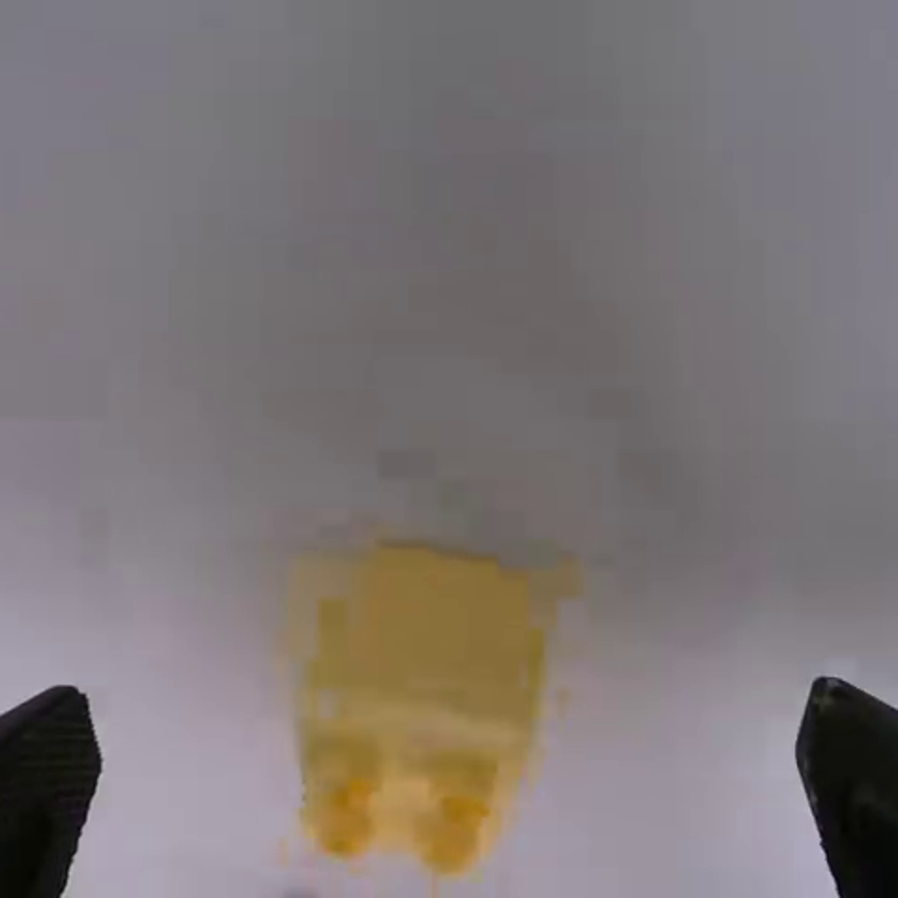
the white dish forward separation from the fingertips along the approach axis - White dish not found.
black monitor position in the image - Can't see any black monitor.
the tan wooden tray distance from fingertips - Tan wooden tray not visible.
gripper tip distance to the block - 14 mm.
